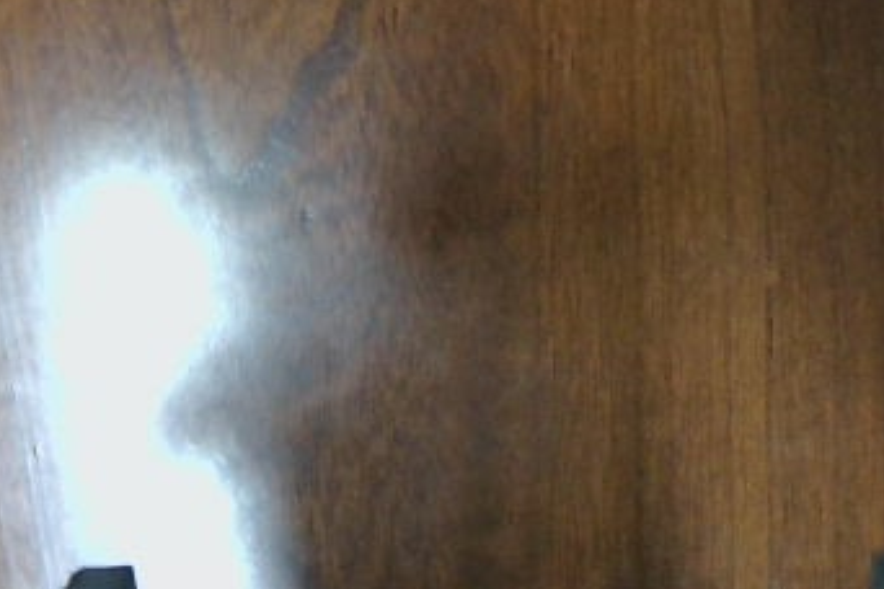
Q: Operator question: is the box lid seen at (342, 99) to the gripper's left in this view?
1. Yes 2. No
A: 1
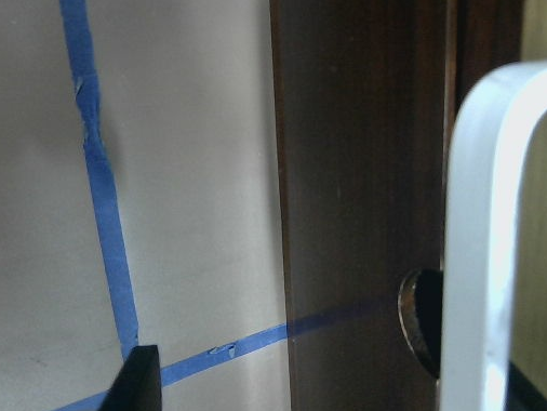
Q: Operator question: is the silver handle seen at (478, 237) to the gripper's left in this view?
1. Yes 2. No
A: 2
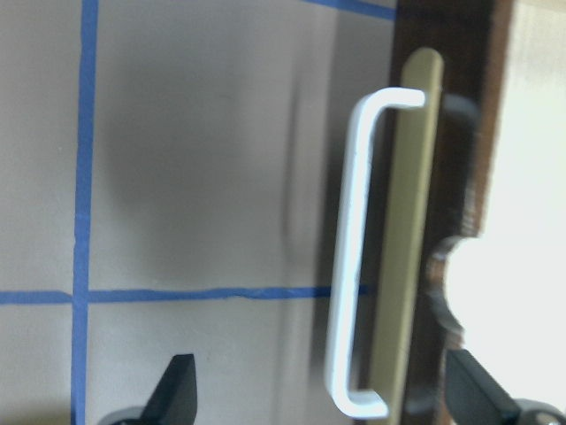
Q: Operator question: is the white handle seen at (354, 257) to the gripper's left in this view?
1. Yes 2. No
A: 2
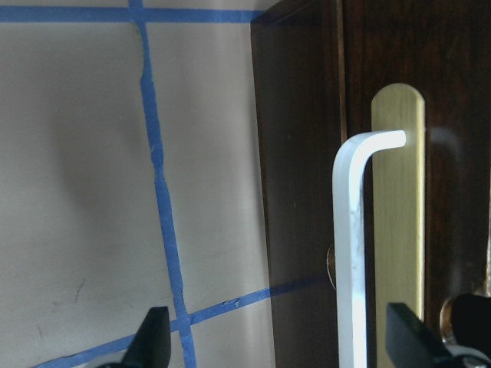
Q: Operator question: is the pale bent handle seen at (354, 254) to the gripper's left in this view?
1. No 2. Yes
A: 1
